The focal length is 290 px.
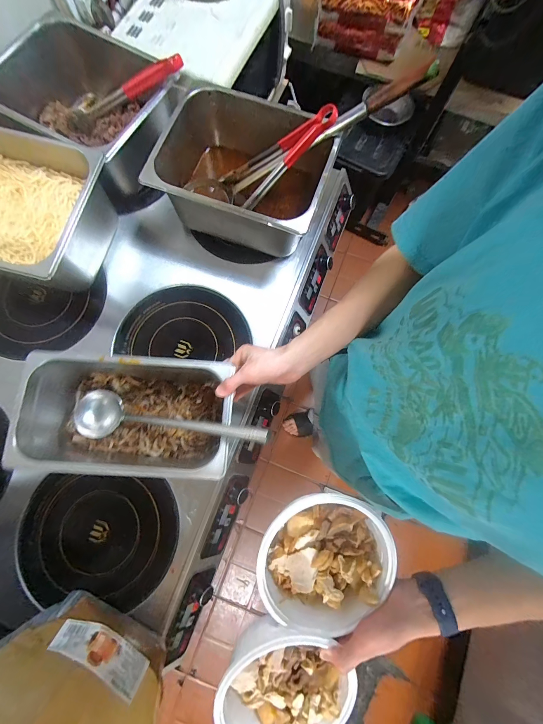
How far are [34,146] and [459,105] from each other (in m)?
1.61

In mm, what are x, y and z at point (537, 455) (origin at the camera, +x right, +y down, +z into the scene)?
(181, 63, 199)

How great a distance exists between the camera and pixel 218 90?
0.59 meters

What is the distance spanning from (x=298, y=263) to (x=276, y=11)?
0.68 meters

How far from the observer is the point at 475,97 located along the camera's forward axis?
1.22m

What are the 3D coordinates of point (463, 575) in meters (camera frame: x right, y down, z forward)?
(0.231, 0.257, 0.351)

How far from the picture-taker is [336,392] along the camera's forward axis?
19.11 inches

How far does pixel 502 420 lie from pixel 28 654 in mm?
651

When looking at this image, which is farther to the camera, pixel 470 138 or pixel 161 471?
pixel 470 138

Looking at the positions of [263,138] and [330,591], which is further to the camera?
[263,138]

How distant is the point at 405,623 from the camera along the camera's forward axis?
13.27 inches

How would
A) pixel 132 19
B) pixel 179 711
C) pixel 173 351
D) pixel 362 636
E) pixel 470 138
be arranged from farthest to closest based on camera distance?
pixel 470 138, pixel 179 711, pixel 132 19, pixel 173 351, pixel 362 636

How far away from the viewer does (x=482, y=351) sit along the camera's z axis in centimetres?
21.9

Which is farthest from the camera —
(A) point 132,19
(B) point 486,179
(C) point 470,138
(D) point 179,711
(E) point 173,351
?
(C) point 470,138

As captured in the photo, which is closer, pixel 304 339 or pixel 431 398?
pixel 431 398

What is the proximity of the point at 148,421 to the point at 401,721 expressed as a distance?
1.90m

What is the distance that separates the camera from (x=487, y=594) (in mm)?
336

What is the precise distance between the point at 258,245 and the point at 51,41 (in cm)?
65.3

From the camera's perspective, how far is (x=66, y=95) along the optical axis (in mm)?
746

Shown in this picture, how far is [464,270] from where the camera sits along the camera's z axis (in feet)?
0.80

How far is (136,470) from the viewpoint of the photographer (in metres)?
0.41

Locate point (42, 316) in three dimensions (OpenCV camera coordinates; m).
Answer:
(-0.501, -0.100, 0.638)

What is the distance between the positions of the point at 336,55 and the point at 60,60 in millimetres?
1325
